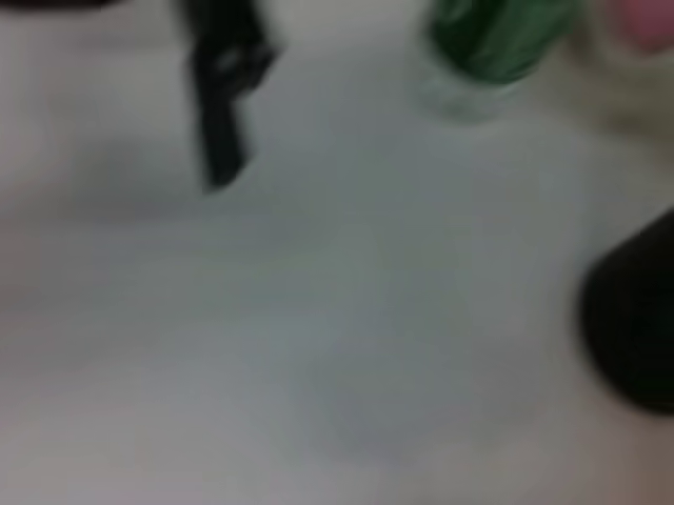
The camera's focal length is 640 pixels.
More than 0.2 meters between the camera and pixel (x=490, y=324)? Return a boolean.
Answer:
true
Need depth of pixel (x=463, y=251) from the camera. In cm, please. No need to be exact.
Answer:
29 centimeters
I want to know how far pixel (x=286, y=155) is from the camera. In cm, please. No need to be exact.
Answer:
29 centimeters
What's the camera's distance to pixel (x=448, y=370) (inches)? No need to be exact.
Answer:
10 inches
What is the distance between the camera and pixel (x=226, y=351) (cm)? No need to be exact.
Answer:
25 centimeters
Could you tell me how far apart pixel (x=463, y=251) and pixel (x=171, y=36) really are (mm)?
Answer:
170 millimeters
